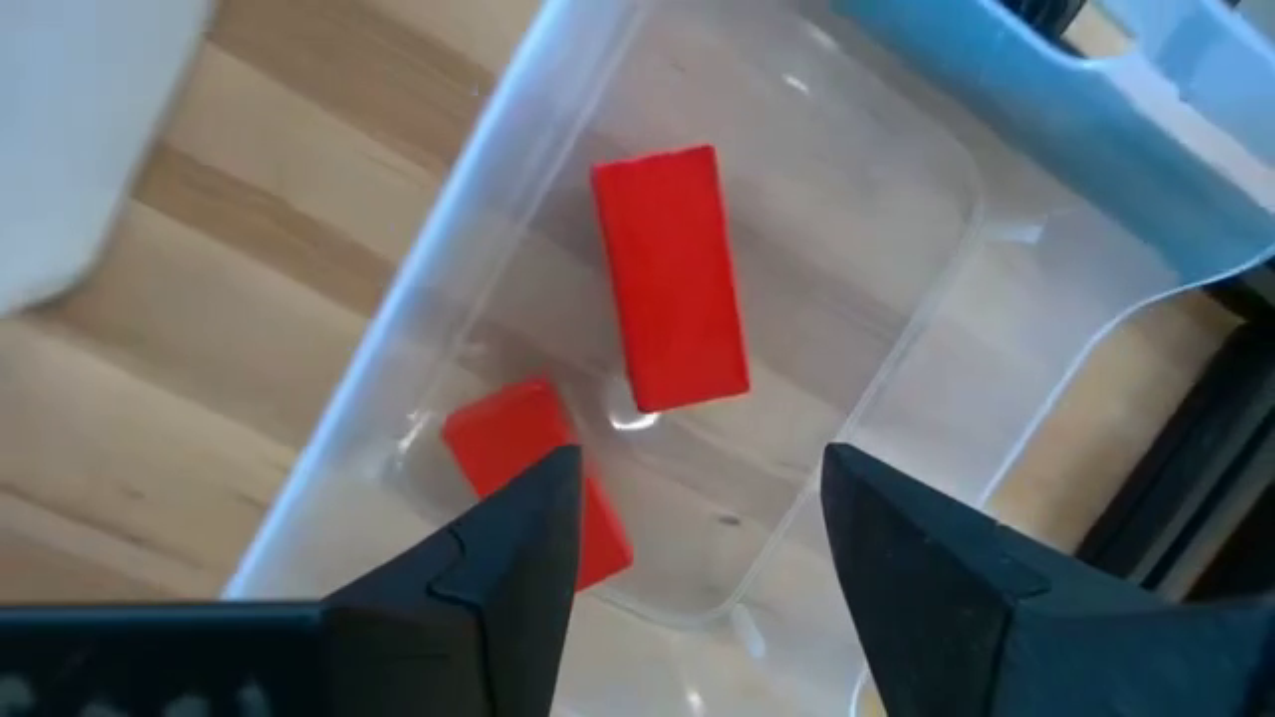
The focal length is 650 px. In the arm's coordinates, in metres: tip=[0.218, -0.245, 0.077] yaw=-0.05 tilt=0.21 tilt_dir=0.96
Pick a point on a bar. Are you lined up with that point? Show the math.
Bar: at (670, 279)
Going straight down, the gripper lands at: (669, 397)
Error right in the image ≈ 0.000 m
Error up in the image ≈ 0.029 m
Image right, in the arm's axes = (cos(yaw), sin(yaw)) = (cos(-0.05), sin(-0.05)) = (0.999, -0.050)
Image up, in the arm's axes = (-sin(yaw), cos(yaw)) = (0.050, 0.999)
Move = error right × image right + error up × image up = 0.000 × (0.999, -0.050) + 0.029 × (0.050, 0.999) = (0.001, 0.029) m
New position = tip + move = (0.218, -0.245) + (0.001, 0.029) = (0.219, -0.216) m
Length of the move = √(0.001² + 0.029²) = 0.029 m
Lined up (within 0.02 m)? 0.029 ≥ 0.02, so no
